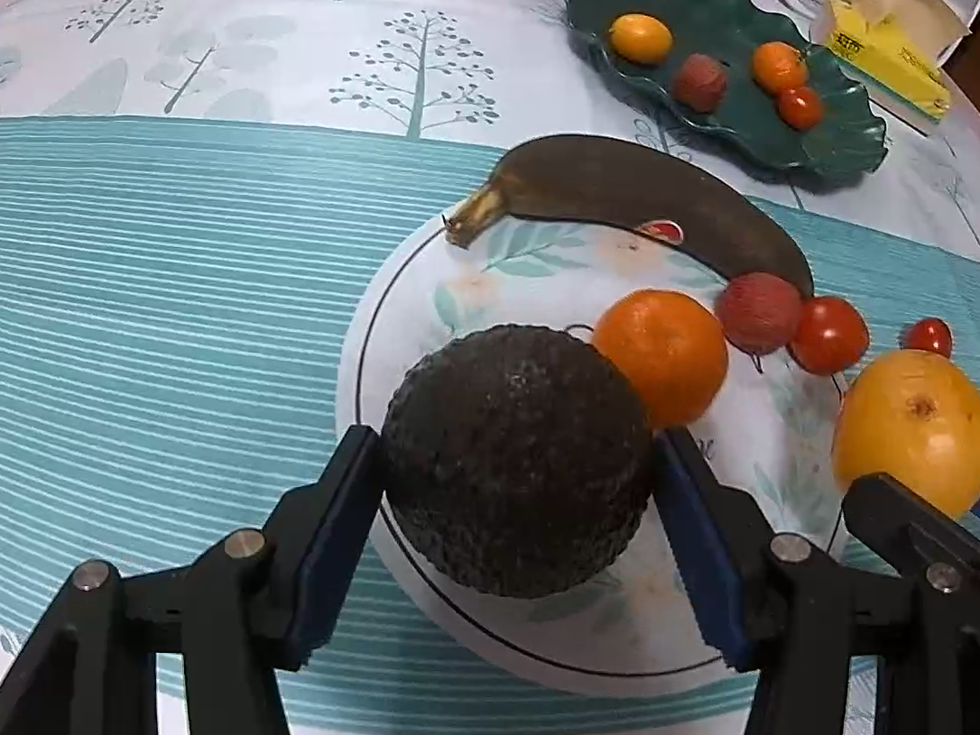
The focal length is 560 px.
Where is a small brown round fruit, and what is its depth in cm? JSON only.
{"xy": [701, 83], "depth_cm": 27.7}
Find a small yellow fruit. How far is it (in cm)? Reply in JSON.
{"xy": [641, 38], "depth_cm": 29.3}
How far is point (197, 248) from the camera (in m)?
0.188
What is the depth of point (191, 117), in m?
0.226
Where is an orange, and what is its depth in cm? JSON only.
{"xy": [666, 343], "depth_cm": 16.1}
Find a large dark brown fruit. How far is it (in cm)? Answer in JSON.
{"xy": [515, 436], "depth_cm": 9.5}
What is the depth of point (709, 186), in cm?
21.4
